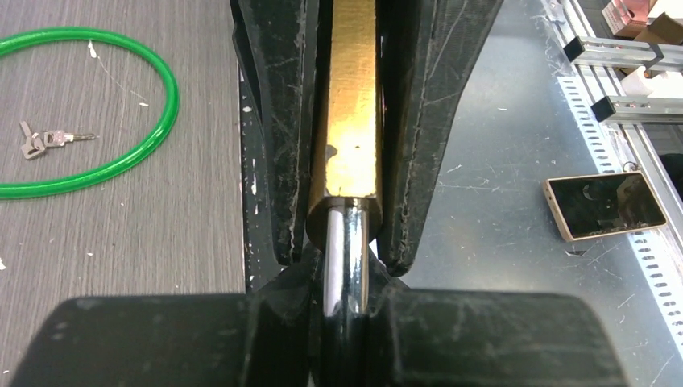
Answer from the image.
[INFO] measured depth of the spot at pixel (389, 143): 77 mm
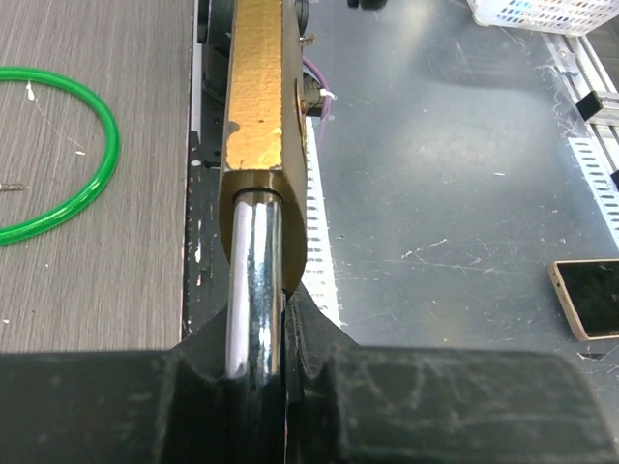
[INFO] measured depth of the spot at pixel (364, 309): 370 mm
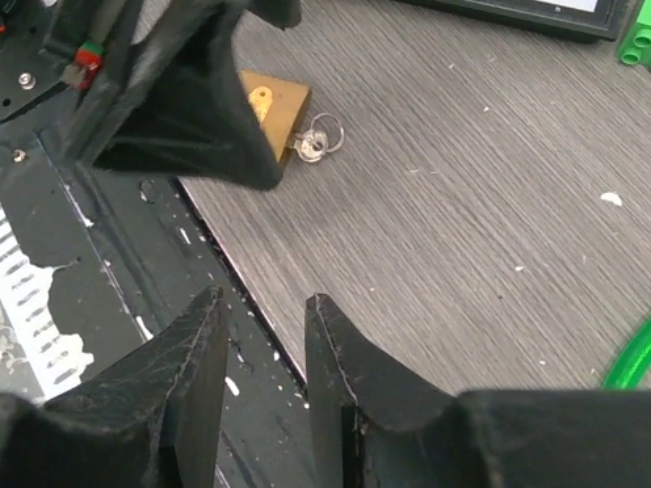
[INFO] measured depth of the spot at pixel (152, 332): 318 mm
